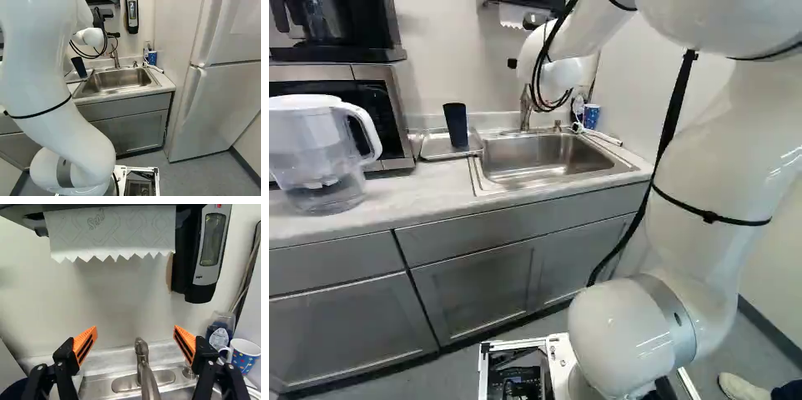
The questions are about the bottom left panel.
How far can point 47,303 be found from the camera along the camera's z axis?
0.359m

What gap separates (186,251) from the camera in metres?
0.284

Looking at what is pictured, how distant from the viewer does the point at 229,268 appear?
38.1 cm

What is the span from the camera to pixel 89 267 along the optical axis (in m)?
0.330

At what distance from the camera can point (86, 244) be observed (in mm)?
150

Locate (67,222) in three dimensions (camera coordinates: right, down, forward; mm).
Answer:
(-97, -121, 138)

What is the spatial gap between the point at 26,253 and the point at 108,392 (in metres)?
0.560

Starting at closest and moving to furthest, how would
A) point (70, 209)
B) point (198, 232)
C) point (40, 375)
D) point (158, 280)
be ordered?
point (40, 375) → point (70, 209) → point (198, 232) → point (158, 280)

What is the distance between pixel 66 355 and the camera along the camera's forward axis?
108 millimetres

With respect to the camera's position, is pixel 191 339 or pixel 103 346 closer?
pixel 191 339

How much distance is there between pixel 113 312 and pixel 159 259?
26.8cm

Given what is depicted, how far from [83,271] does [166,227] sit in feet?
0.947

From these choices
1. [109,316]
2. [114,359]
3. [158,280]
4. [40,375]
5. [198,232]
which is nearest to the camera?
[40,375]

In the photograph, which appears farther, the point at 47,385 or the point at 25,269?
the point at 25,269

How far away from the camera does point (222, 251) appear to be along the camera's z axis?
26.5 centimetres

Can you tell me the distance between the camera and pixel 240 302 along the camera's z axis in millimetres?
406

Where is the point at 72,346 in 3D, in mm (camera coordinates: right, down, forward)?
(-76, 50, 118)

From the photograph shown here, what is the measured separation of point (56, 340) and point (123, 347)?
0.293m

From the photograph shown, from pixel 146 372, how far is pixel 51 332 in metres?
0.414

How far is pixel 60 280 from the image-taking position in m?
0.336

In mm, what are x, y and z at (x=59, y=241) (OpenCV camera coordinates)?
(-114, -97, 145)

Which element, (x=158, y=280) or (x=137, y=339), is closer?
(x=137, y=339)

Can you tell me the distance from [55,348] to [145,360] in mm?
402
